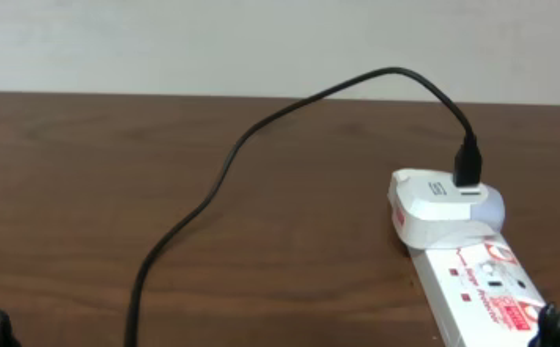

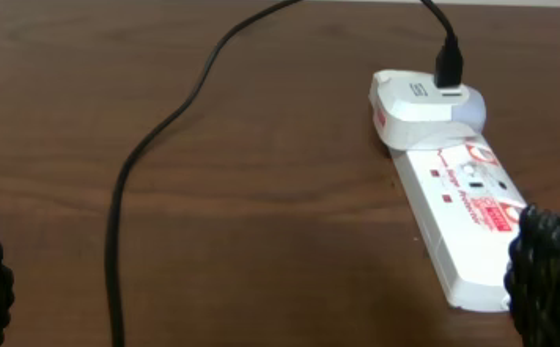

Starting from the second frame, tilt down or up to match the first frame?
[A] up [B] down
A
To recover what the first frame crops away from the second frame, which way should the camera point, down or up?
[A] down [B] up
A
